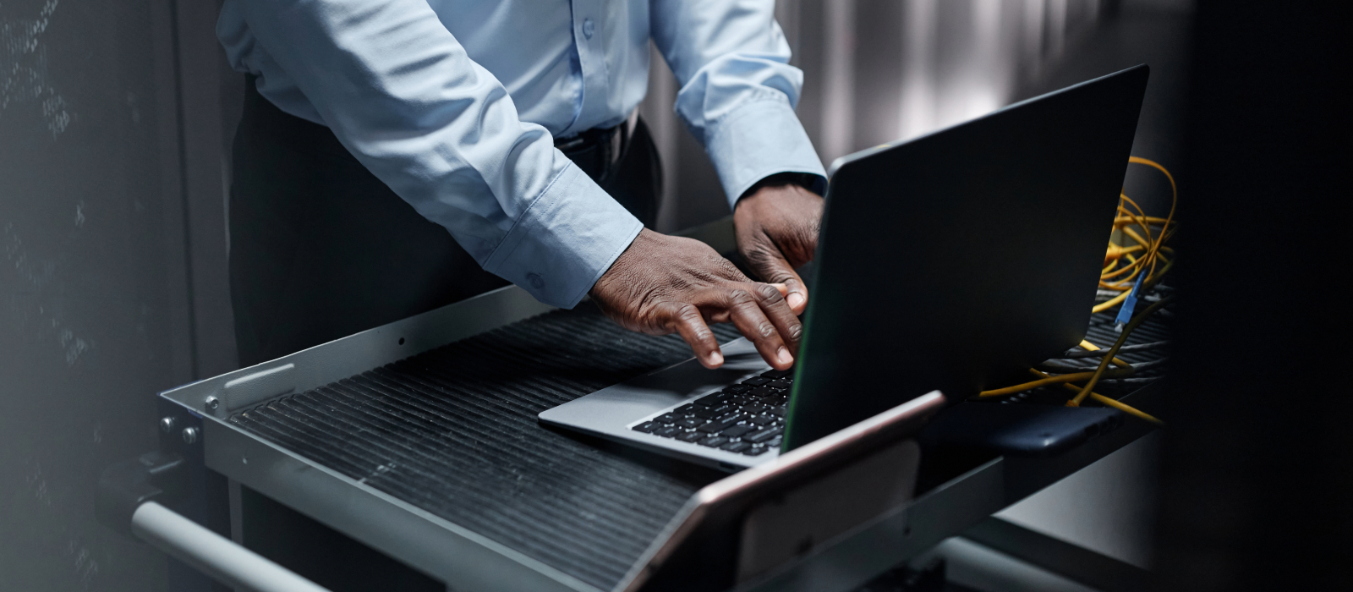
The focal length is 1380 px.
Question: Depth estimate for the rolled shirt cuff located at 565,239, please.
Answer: About 110.8 centimeters.

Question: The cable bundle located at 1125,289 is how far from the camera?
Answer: About 127.6 centimeters.

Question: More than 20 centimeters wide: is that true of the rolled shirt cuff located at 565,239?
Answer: Nope.

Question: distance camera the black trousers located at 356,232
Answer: About 128.4 centimeters.

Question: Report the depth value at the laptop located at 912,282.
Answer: About 85.8 centimeters.

